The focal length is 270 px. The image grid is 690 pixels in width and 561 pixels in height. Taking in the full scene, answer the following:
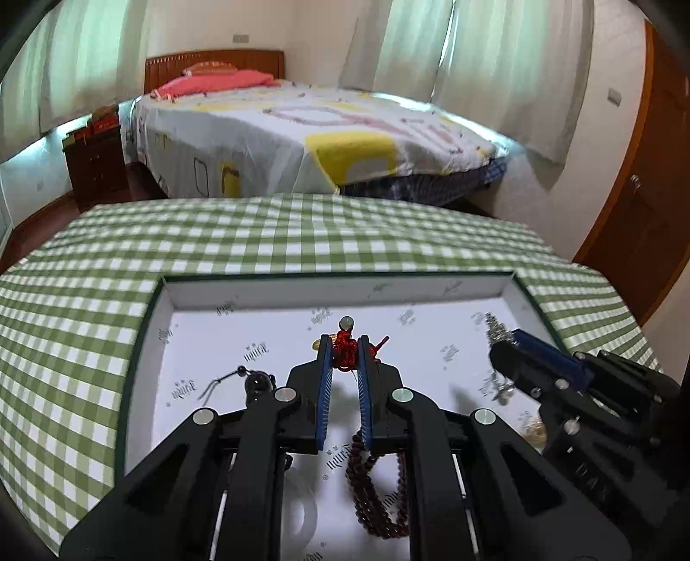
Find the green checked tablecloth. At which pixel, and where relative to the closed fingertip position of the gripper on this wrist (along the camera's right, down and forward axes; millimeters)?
(258, 232), offset (-96, -86, 149)

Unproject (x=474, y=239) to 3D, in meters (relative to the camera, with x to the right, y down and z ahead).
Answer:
(0.205, -0.062, 0.388)

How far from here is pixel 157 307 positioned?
0.156 meters

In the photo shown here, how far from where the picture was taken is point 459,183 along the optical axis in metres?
0.889

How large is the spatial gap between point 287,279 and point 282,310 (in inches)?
1.12

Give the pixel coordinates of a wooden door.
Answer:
(646,193)

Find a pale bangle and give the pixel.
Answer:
[302,513]

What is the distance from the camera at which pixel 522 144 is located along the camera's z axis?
1131 mm

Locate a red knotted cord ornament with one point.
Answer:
(345,352)

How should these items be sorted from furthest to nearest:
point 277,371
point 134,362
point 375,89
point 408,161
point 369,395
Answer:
point 375,89, point 408,161, point 277,371, point 134,362, point 369,395

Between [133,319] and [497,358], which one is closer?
[497,358]

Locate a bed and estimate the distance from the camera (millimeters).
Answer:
(322,137), 381 millimeters

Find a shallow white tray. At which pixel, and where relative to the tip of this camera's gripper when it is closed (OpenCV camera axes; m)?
[337,286], offset (-0.006, -0.029, 0.075)

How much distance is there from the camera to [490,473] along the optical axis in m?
0.045

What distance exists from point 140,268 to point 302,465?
23.4cm

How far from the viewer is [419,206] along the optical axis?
1.445 ft

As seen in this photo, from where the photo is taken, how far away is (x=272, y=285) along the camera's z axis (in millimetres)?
192

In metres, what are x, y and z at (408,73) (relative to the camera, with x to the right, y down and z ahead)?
(0.400, -1.316, 1.295)

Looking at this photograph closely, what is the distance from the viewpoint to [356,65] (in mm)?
1496

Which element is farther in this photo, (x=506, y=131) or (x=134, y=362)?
(x=506, y=131)

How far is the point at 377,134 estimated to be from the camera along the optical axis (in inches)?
18.12

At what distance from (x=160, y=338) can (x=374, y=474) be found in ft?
0.558

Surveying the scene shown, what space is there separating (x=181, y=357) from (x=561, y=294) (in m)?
0.454
